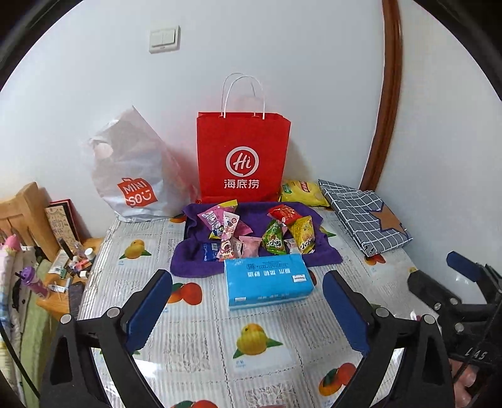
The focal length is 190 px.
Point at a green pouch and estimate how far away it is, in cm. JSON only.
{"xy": [274, 240], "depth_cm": 43.5}
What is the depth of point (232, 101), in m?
0.488
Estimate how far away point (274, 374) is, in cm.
23.0
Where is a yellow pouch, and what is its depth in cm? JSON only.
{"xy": [303, 234], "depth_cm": 41.6}
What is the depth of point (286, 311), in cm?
33.0
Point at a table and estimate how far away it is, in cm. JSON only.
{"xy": [200, 338], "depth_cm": 27.6}
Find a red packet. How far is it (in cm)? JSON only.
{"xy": [285, 214], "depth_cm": 43.5}
